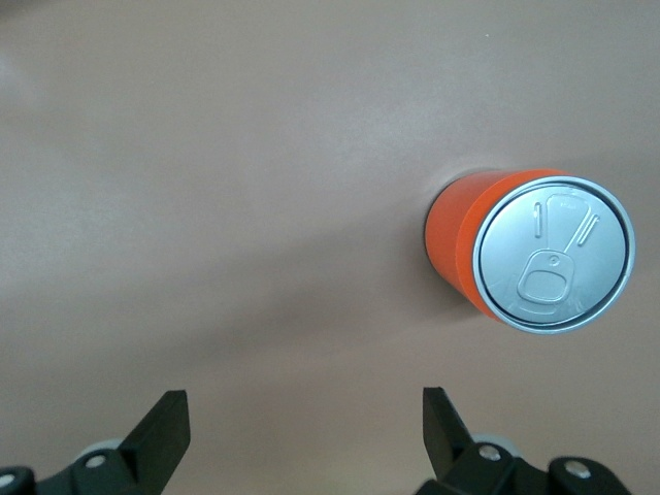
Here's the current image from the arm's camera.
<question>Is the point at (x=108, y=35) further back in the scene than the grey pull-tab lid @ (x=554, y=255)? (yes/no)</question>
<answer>Yes</answer>
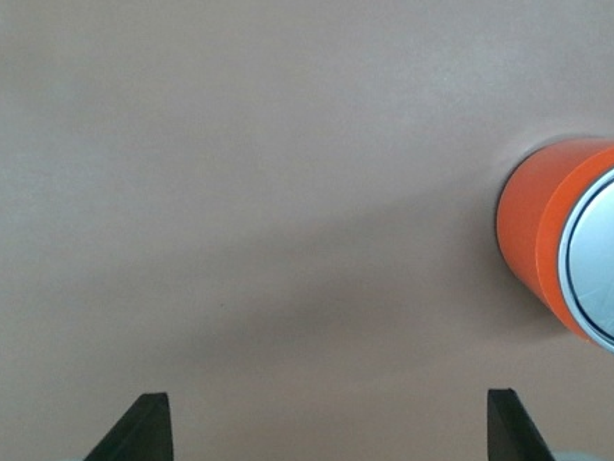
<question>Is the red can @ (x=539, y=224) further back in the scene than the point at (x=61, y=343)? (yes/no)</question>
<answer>No</answer>
